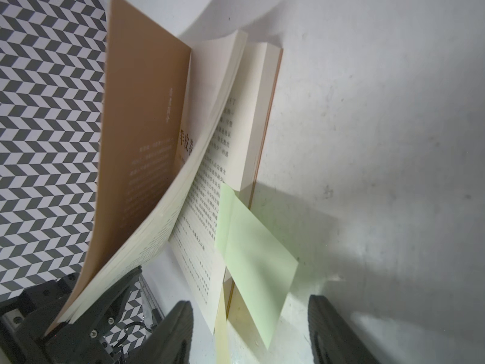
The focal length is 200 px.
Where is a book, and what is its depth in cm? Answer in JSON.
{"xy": [171, 99], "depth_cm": 14.4}
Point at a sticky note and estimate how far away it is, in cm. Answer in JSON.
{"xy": [260, 263], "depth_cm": 11.4}
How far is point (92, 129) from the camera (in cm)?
53.4
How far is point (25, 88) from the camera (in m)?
0.46
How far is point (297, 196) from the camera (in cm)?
9.8
